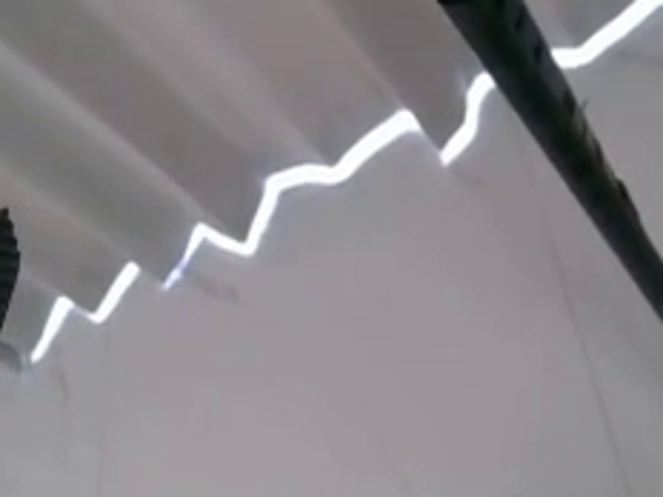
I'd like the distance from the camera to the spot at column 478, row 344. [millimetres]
1238

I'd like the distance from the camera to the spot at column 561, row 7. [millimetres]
1336

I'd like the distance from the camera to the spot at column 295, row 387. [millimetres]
1363

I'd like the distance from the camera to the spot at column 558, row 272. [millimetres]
1232

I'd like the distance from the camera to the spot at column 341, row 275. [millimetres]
1428

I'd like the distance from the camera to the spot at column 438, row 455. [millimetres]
1186

